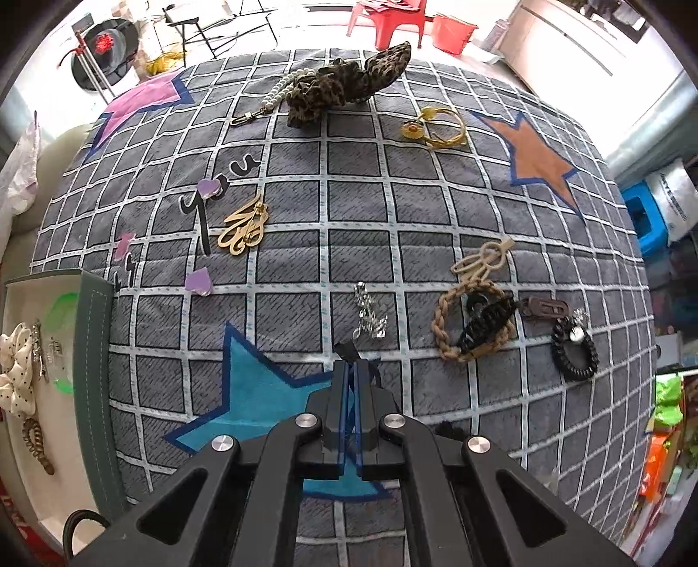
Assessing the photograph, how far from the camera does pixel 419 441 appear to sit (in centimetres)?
6.3

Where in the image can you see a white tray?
(62, 443)

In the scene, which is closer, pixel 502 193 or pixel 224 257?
pixel 224 257

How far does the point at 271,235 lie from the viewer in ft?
0.520

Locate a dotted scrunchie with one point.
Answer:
[15, 375]

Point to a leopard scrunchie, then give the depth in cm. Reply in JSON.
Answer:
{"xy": [345, 87], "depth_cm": 15.5}

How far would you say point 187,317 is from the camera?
141 mm

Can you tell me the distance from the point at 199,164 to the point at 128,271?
9.8 cm

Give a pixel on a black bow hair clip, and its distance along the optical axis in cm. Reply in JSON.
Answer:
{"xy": [347, 351], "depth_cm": 14.3}

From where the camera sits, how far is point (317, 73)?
0.470ft

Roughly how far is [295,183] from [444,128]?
5.78 inches

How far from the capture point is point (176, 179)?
163 mm

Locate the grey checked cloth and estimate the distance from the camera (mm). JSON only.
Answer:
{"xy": [358, 210], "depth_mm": 167}

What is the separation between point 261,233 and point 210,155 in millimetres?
94

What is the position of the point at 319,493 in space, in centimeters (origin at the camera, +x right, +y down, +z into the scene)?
(-1.9, 11.2, 12.5)

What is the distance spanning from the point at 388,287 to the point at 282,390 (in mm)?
84

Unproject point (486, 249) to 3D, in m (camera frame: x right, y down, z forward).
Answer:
(0.093, -0.034, 0.168)

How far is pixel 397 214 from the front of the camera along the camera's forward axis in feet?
0.551

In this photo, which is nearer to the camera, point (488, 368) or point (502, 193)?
point (488, 368)

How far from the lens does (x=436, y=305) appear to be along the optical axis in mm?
157

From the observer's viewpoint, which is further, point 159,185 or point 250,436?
point 159,185

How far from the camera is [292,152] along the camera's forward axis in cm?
17.5
